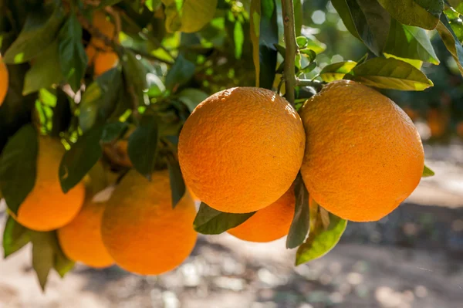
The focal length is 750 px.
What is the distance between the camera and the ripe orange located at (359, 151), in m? 0.433 meters
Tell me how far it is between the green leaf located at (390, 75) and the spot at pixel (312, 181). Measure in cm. 8.3 centimeters
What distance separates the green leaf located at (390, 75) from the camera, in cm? 46.2 centimeters
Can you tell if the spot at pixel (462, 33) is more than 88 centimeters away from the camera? nope
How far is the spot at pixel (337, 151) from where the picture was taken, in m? 0.434 meters
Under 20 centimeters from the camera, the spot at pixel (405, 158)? nope
